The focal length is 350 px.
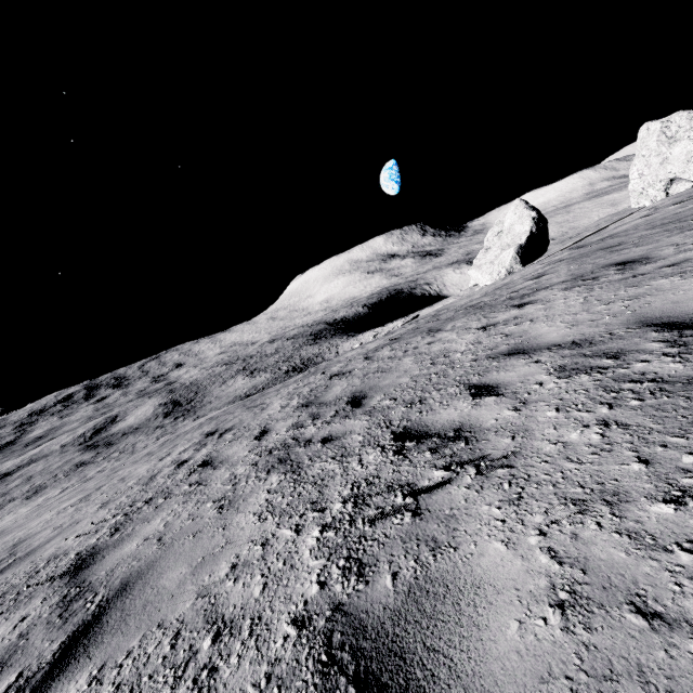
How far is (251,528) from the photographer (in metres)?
3.11

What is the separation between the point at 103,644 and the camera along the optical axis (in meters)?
2.41

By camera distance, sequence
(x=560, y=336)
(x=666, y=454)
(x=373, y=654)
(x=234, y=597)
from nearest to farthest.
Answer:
(x=373, y=654) < (x=666, y=454) < (x=234, y=597) < (x=560, y=336)

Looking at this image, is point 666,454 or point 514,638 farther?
point 666,454

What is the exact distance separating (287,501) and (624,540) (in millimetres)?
2607

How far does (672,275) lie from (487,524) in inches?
202

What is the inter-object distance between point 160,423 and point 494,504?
240 ft

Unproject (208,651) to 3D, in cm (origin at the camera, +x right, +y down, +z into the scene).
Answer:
(-78, 173, 196)

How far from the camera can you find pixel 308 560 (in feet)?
7.73

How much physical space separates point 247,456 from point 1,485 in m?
82.6

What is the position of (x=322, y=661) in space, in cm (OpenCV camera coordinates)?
(-11, 146, 161)

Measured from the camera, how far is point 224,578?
8.41 ft

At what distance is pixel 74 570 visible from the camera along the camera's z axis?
153 inches

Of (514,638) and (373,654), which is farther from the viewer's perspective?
(373,654)

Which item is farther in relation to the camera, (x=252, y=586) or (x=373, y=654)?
(x=252, y=586)

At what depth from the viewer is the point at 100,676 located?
213 centimetres

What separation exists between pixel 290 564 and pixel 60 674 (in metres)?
1.66

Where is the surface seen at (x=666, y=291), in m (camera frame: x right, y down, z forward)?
(4.04, -0.69, 4.38)

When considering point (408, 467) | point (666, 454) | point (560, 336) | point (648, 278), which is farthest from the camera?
point (648, 278)

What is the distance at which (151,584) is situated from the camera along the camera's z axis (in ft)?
9.58

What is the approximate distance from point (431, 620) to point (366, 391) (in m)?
4.58

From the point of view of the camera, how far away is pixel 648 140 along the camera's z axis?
26172mm

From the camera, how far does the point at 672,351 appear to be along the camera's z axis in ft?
9.77
